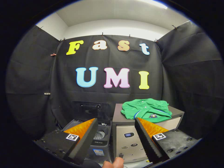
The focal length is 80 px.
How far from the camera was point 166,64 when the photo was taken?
0.90 metres

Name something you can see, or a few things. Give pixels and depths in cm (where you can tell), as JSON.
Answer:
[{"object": "washer", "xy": [98, 140], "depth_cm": 38.7}, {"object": "cabinet", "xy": [129, 138], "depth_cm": 27.4}, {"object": "green shirt", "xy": [146, 109]}]

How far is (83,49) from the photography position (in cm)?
104.8

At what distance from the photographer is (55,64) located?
0.99 meters

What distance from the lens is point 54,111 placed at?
0.92 m

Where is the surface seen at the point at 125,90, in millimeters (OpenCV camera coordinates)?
(183, 108, 1030)

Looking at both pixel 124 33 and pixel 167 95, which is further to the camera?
pixel 124 33

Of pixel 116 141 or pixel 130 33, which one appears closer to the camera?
pixel 116 141

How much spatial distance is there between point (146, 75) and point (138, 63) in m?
0.24

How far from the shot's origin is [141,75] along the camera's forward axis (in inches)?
41.47

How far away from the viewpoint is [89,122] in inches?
4.80

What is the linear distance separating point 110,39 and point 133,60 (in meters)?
0.56

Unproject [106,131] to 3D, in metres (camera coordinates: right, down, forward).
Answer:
(-0.052, 0.443, 0.502)

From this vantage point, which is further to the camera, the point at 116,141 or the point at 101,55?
the point at 101,55

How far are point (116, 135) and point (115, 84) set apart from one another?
0.80 metres

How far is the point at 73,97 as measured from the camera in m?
0.97

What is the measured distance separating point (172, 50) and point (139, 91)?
2.831ft

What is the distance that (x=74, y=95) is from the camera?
978 millimetres
